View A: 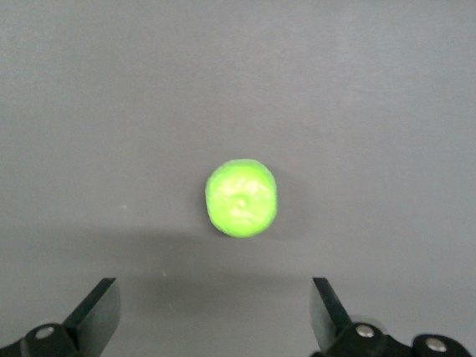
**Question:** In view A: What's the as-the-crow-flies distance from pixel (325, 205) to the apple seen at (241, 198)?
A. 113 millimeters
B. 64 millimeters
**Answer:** A.

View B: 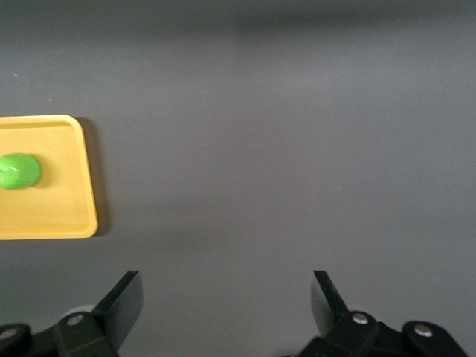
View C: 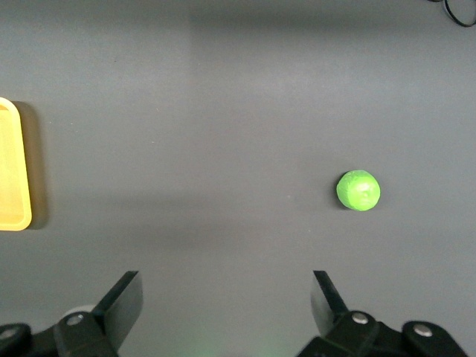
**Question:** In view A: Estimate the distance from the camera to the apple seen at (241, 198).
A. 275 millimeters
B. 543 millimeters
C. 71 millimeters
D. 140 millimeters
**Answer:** A.

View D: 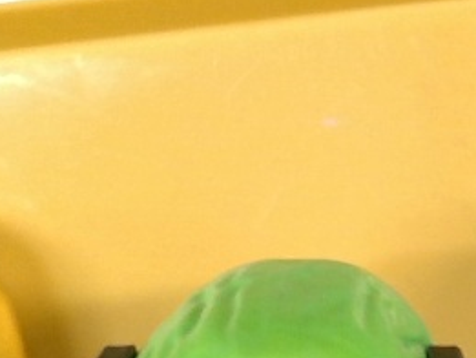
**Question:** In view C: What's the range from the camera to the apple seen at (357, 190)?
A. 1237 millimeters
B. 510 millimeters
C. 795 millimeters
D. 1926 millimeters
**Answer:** B.

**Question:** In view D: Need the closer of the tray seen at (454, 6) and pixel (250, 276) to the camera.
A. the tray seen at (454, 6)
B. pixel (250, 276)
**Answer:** B.

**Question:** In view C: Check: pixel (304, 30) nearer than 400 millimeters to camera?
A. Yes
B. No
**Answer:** B.

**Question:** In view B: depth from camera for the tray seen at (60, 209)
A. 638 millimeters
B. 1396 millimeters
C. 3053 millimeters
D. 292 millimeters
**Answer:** A.

